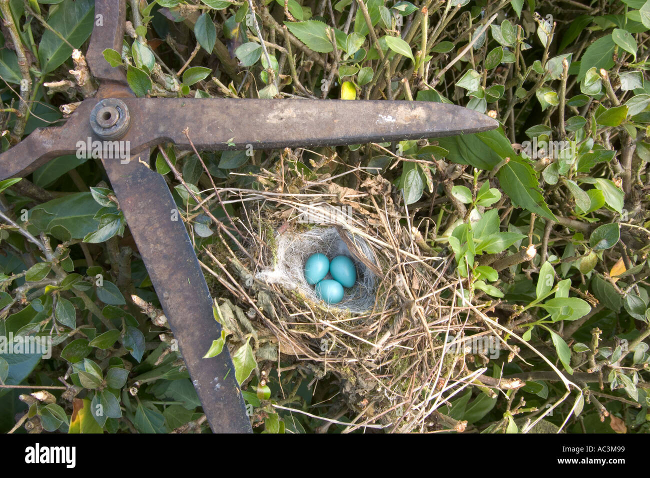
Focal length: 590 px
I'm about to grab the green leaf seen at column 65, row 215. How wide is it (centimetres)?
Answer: 2.8cm
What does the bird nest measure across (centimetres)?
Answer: 13.6cm
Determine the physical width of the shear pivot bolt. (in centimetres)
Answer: 2.3cm
